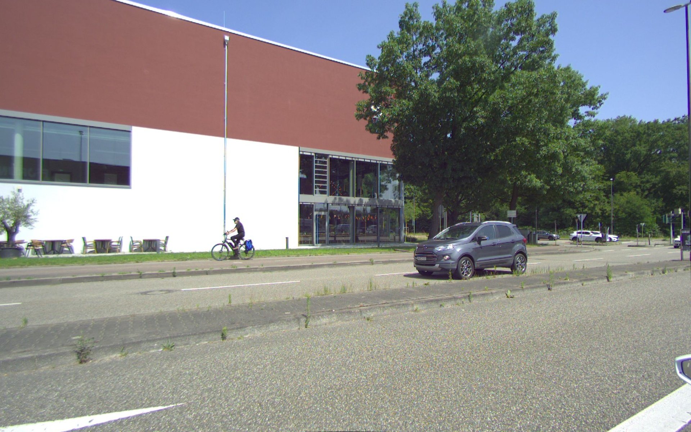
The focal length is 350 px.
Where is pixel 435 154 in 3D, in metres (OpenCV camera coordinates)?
(5.51, -3.89, 22.41)

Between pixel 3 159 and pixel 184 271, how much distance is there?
93.8ft

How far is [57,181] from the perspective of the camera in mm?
19315

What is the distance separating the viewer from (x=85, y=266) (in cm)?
1173

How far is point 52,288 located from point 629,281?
14234 mm

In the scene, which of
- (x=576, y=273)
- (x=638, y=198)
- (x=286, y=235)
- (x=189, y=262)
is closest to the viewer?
(x=576, y=273)

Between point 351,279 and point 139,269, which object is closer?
point 351,279

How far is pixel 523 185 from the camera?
3461cm

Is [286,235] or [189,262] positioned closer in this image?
[189,262]

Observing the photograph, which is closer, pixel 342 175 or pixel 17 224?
pixel 17 224

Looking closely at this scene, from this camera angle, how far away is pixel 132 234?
69.2 ft

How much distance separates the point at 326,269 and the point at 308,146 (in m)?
16.0

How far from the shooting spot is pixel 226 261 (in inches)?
543

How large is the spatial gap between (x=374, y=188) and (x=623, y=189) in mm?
64837

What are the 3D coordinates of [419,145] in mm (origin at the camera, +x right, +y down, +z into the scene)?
(4404, -4314, 21785)

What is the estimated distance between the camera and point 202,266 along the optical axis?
12562 millimetres

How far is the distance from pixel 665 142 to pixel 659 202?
1679cm

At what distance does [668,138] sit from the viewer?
73.2m

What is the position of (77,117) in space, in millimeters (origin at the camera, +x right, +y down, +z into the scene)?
(-15076, -5400, 19744)

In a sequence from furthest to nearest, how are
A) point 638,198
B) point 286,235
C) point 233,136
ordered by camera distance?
point 638,198, point 286,235, point 233,136

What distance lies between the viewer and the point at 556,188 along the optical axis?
34.4m

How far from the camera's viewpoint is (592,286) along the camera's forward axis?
7954mm

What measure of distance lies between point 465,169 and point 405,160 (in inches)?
162
